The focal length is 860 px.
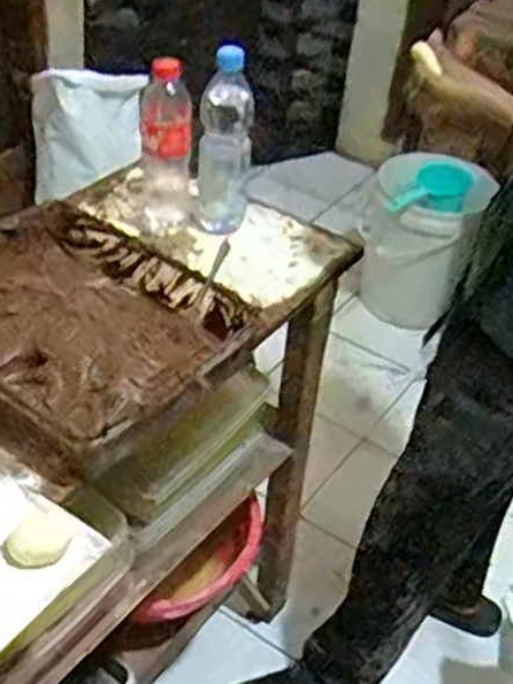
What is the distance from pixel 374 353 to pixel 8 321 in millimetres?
1645

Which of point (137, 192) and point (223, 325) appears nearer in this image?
point (223, 325)

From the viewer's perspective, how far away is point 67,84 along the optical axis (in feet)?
7.884

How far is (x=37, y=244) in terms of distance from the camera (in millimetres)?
1172

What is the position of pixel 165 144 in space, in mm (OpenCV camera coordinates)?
(-126, -269, 1195)

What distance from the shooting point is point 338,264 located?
1210 millimetres

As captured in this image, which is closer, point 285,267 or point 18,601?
point 18,601

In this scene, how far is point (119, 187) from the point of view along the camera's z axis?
1324 millimetres

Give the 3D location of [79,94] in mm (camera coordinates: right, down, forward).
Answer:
(-491, -682, 2425)

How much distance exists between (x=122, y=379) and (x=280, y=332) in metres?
0.340

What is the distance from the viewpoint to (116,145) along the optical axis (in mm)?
2484

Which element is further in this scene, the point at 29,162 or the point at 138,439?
the point at 29,162

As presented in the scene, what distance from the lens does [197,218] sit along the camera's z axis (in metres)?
1.270

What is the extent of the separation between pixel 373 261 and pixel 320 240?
131.7 centimetres

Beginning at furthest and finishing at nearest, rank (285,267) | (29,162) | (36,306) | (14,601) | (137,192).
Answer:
(29,162), (137,192), (285,267), (36,306), (14,601)

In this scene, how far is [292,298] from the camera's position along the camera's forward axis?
1.116m

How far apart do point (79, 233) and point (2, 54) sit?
5.644 feet

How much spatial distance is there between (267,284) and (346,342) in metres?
1.389

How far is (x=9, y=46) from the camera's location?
261.0cm

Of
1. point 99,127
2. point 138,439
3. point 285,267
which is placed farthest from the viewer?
point 99,127

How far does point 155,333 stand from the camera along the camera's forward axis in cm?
101.3

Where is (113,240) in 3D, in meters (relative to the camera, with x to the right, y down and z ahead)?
(-0.187, -0.131, 1.127)

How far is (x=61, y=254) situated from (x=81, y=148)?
1.449m
